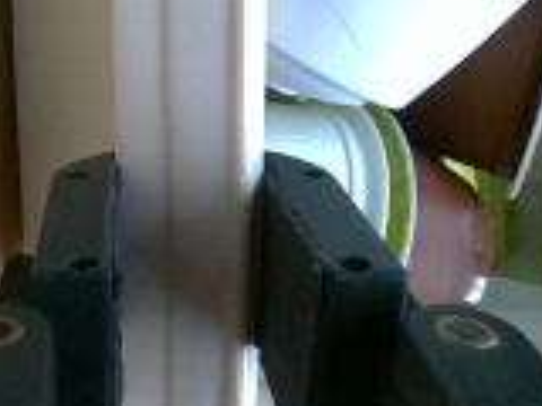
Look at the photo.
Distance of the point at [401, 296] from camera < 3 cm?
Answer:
No
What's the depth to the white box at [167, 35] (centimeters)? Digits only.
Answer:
8.6
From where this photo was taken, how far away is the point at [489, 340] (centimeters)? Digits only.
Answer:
7.3
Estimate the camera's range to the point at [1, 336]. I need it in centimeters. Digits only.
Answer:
6.5
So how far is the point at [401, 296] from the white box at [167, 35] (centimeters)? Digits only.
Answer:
3.9
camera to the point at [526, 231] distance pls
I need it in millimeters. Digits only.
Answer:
221
